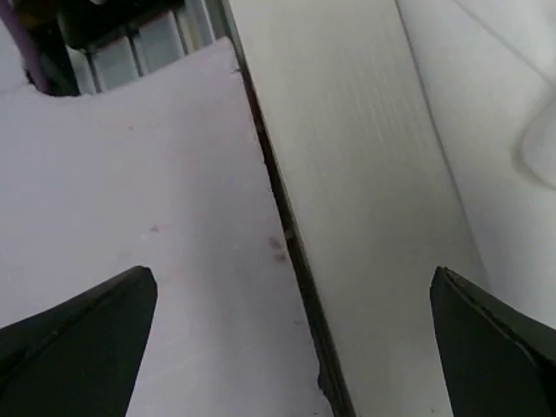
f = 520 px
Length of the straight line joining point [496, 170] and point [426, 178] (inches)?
~1.0 inches.
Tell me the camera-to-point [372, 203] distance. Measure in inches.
~8.1 inches.
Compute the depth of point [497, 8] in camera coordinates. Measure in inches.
~6.7 inches.
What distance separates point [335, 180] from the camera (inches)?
~8.3 inches.
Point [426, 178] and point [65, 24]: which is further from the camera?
Point [65, 24].
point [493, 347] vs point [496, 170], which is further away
Point [496, 170].
